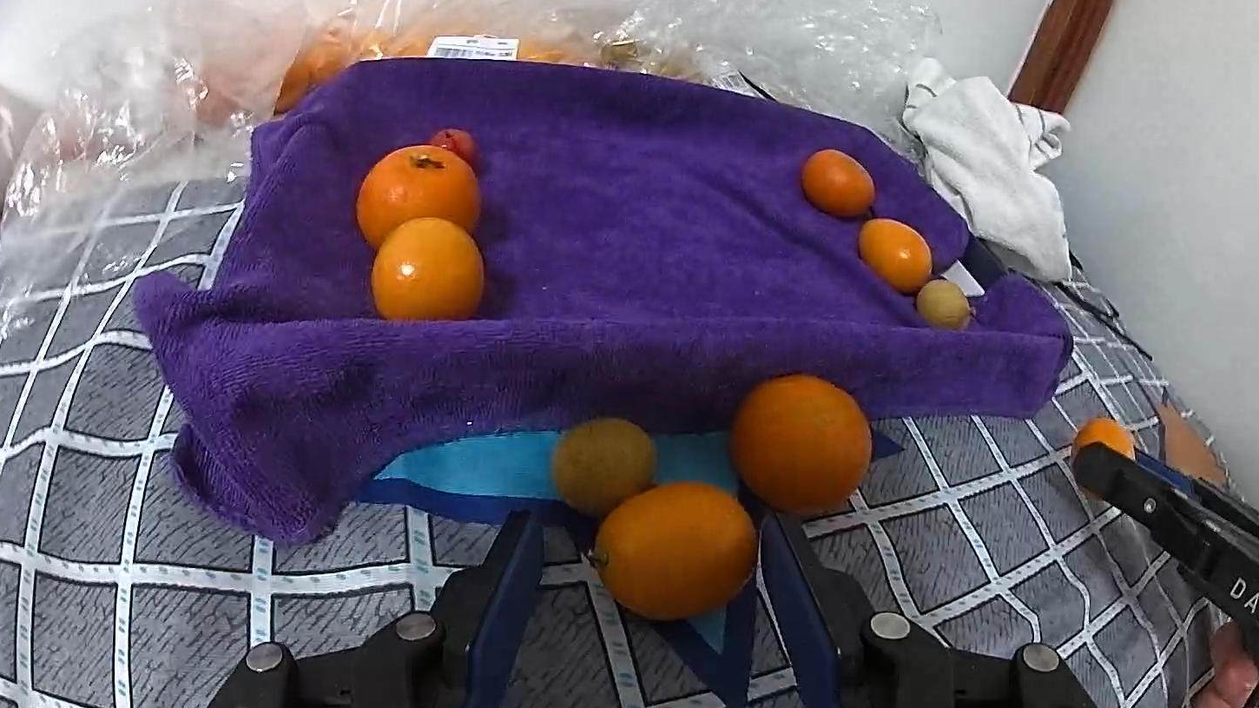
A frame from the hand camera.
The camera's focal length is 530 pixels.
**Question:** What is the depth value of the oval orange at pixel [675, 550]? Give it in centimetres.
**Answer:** 11 centimetres

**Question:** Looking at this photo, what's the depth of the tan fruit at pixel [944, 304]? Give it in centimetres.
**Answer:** 21 centimetres

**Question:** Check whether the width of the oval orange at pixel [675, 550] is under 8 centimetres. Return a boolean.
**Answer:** true

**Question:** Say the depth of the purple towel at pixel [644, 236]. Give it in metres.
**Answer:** 0.21 metres

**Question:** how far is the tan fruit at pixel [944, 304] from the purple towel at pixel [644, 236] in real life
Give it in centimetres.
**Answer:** 13 centimetres

